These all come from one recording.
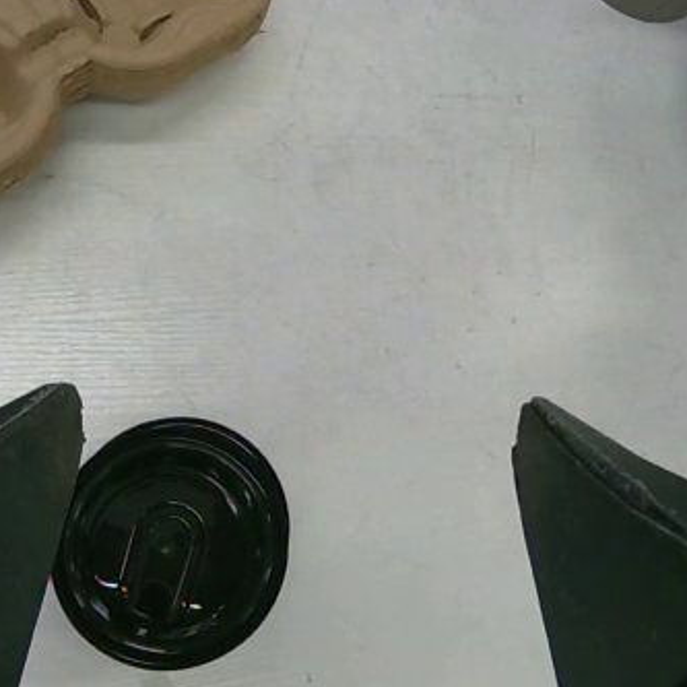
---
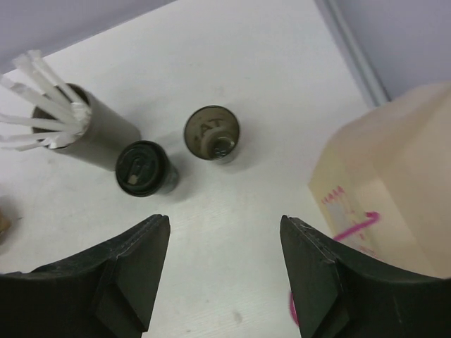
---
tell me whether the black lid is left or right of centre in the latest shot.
Left

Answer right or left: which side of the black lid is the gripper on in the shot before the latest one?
Right

